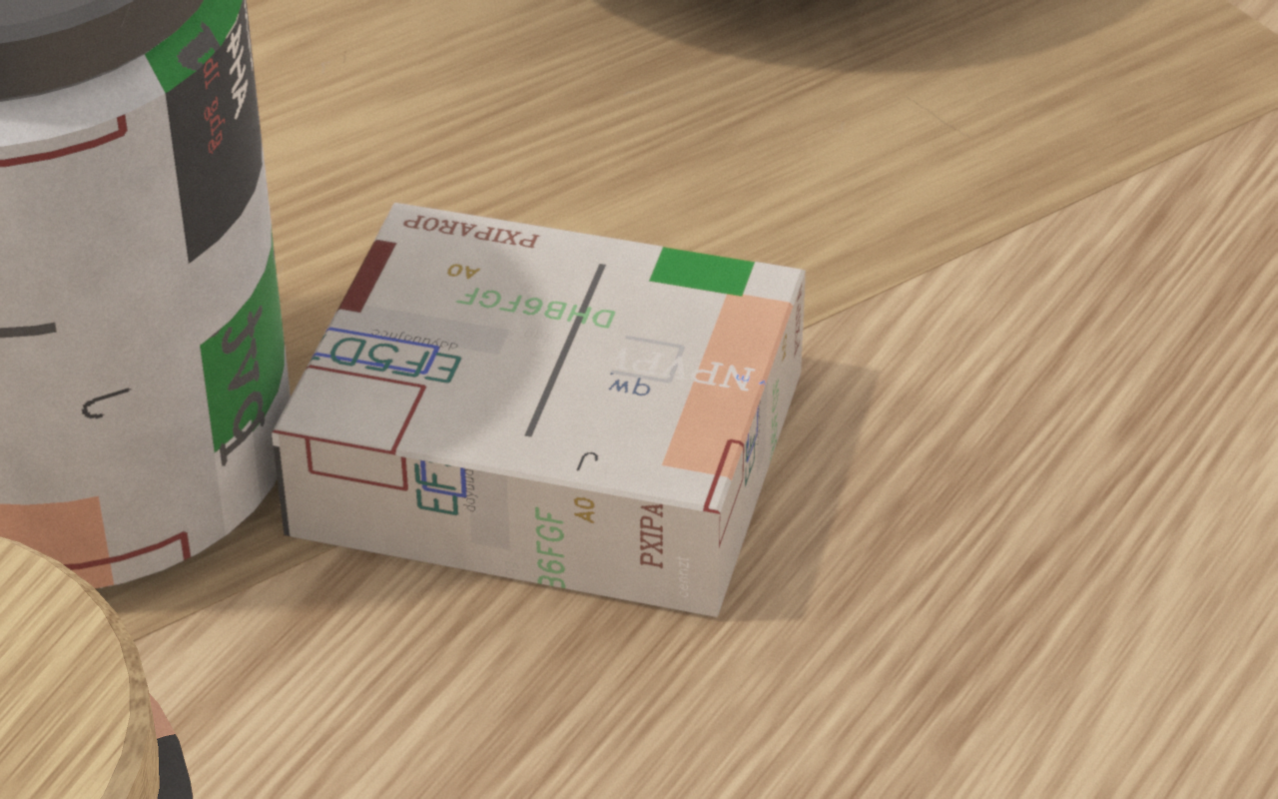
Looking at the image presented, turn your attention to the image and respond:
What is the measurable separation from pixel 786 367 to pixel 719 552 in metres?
0.057

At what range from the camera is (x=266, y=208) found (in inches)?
21.82

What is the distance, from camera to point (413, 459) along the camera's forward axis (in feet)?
1.824

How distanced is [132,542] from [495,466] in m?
0.071

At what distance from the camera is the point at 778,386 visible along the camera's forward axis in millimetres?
588

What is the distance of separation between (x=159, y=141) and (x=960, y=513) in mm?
181

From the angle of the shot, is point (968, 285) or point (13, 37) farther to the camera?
point (968, 285)

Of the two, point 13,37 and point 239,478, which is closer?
point 13,37

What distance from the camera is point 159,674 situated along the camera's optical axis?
554 mm

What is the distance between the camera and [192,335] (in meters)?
0.537

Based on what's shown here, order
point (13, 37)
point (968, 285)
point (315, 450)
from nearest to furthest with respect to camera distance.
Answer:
point (13, 37) < point (315, 450) < point (968, 285)

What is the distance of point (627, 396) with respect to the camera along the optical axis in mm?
568

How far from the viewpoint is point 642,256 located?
60.0 centimetres

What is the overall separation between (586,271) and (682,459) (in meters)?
0.060

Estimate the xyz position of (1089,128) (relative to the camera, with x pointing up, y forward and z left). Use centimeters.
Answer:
(6.3, 68.1, -10.5)

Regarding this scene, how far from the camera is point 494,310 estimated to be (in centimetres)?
58.7

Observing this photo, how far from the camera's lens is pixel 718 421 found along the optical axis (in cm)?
56.2

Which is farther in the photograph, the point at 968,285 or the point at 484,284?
the point at 968,285

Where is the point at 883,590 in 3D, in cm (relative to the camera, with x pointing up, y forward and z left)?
(-3.7, 57.0, -4.8)

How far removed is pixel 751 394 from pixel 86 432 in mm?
128

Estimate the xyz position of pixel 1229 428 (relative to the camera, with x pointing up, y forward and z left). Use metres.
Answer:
(-0.006, 0.604, -0.122)

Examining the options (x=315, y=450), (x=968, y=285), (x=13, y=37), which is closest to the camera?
(x=13, y=37)
